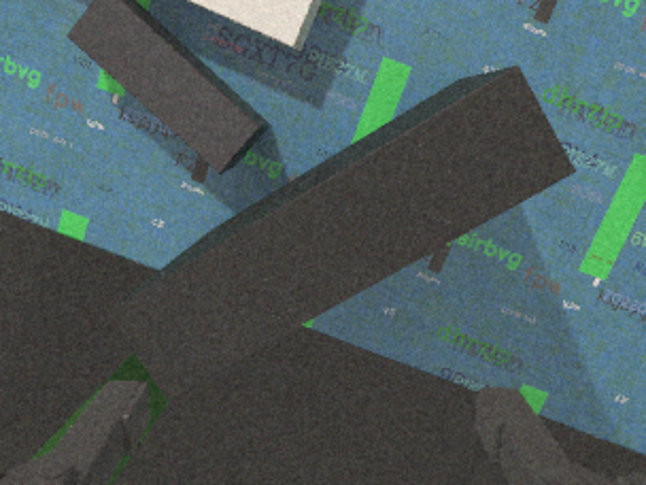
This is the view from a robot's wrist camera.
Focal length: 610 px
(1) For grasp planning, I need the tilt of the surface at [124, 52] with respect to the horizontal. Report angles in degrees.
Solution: 0
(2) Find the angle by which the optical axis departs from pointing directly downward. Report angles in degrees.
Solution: 14
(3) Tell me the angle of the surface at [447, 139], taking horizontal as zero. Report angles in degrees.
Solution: 0
